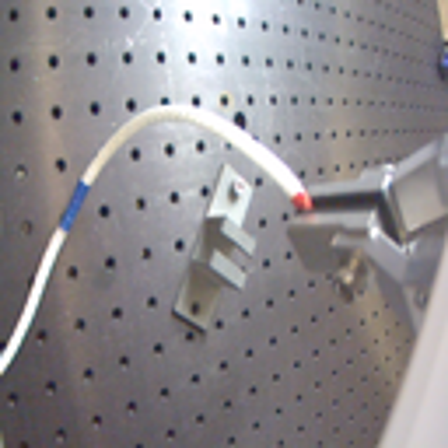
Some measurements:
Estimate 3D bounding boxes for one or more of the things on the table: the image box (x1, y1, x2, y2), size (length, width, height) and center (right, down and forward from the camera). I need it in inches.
- metal clip bracket: [175, 164, 256, 329], [3.5, 1.2, 1.2], [0.0, 0.5, 9.9] in

